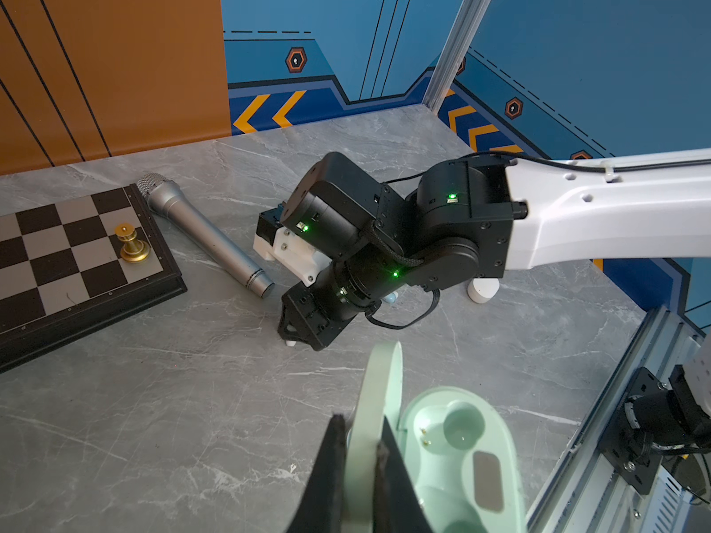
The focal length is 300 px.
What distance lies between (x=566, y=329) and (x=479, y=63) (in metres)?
0.638

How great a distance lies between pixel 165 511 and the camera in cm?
28.1

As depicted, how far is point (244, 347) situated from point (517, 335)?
42.2 cm

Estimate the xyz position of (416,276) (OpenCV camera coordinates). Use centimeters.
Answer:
(4.5, 0.7, 22.1)

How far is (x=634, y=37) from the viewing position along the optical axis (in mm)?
534

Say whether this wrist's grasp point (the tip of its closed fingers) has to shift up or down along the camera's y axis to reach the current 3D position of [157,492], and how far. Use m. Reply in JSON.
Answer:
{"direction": "down", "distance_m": 0.149}

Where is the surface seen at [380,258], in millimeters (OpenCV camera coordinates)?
(21, -6, 252)

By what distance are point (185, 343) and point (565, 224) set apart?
1.285ft

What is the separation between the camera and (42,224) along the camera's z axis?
0.352 m

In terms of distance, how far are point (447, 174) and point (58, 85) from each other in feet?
1.718

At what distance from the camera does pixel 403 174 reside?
644 mm

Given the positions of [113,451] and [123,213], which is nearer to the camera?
[113,451]

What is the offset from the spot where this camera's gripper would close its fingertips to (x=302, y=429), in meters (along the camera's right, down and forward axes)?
(-0.060, 0.123, 0.248)

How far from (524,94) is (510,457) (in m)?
0.829

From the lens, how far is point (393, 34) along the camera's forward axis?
657 mm

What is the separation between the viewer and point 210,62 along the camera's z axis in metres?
0.485

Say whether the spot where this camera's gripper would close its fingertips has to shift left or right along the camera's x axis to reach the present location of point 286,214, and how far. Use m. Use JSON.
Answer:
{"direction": "left", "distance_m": 0.054}

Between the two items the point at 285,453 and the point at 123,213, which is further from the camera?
the point at 123,213

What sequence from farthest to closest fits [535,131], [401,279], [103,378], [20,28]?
[535,131], [20,28], [103,378], [401,279]

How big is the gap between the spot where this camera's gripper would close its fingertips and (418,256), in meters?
0.143

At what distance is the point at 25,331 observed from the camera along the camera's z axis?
294mm

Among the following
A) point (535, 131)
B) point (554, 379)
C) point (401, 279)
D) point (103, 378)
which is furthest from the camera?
point (535, 131)

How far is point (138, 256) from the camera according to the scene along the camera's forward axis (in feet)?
1.156

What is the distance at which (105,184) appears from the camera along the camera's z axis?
0.446 metres

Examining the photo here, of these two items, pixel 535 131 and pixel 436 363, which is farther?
pixel 535 131

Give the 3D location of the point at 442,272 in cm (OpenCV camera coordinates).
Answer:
(6.1, 0.3, 21.1)

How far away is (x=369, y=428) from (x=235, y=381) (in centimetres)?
31.5
